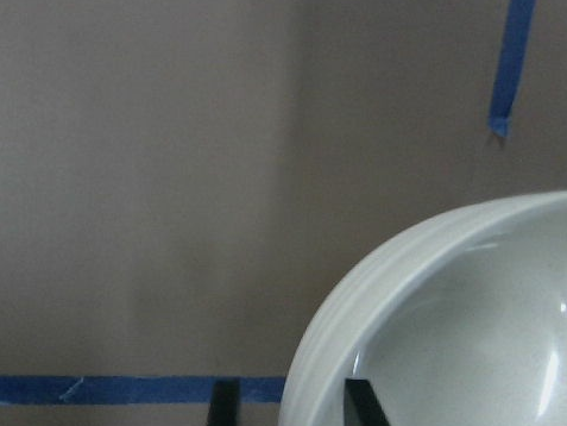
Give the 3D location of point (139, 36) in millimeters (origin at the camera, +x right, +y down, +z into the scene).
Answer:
(-43, -53, 163)

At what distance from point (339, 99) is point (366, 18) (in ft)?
0.089

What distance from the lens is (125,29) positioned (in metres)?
0.162

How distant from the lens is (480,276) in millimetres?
200

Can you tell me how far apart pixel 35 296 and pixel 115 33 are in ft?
0.277

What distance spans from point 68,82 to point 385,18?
0.337 feet

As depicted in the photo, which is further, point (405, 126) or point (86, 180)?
point (405, 126)

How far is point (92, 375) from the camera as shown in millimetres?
177

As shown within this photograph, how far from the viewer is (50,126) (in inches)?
6.33

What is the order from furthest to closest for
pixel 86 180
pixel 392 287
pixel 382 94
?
pixel 382 94
pixel 86 180
pixel 392 287

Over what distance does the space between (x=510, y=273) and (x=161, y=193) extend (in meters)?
0.124

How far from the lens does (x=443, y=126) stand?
19.5cm

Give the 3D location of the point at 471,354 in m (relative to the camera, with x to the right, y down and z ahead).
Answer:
(0.068, 0.051, 0.206)

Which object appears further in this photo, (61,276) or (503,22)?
(503,22)

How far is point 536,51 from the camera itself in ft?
0.655

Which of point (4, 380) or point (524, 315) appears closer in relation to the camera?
point (4, 380)

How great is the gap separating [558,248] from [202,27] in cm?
13.5

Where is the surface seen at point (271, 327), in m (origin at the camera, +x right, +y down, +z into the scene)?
(-0.004, 0.040, 0.191)

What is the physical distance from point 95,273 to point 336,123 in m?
0.092

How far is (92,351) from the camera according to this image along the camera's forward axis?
0.176m

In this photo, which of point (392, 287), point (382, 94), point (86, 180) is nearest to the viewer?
point (392, 287)

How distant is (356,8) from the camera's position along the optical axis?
0.588 feet

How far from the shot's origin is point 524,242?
191 mm
